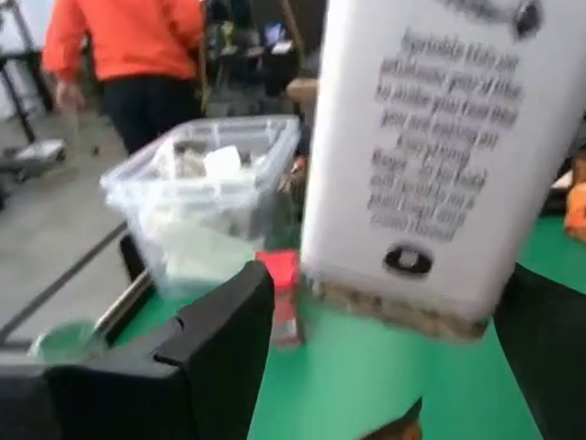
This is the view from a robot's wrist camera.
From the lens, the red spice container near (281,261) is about 18.1 in away.
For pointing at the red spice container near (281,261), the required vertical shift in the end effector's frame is down.
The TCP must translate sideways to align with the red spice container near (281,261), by 3.0 in left.
